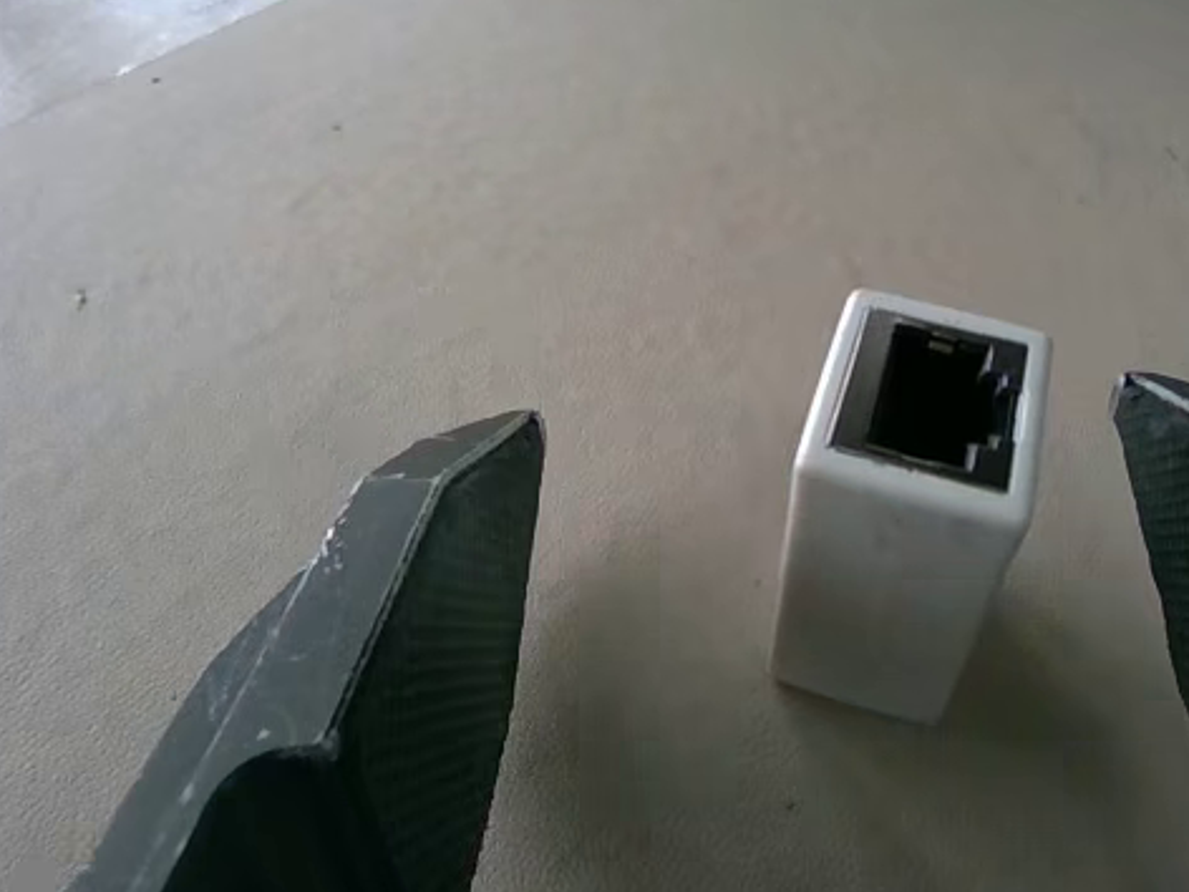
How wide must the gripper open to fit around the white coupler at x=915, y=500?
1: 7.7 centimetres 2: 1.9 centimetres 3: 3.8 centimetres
2
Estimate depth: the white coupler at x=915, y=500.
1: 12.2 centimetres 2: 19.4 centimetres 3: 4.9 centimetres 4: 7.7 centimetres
4
